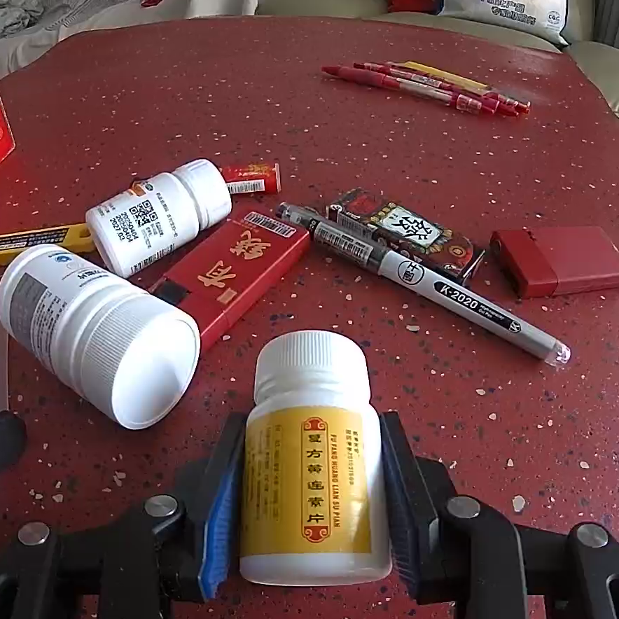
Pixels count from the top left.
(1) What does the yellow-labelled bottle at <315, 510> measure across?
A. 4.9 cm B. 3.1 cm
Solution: B
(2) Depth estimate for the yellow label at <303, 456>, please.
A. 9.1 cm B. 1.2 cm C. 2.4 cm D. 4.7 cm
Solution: A
